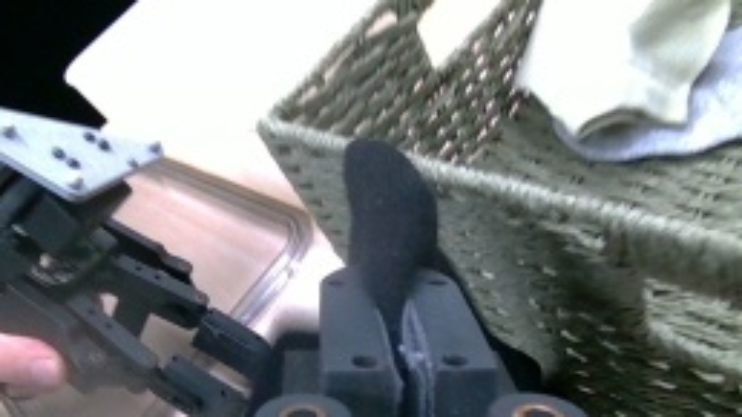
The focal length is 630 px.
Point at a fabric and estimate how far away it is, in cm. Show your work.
Location: (634, 12)
Opposite edges: (543, 6), (701, 69)
Size in the image = √((701 - 543)² + (69 - 6)²) = 170 px
Actual size ≈ 7.7 cm
Depth = focal length · actual size / size in the image = 630 · 7.7 / 170 = 28.5 cm
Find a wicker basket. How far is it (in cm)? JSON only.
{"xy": [576, 228], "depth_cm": 15.1}
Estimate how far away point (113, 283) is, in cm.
30.5
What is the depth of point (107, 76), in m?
0.527
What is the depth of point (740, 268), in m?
0.124
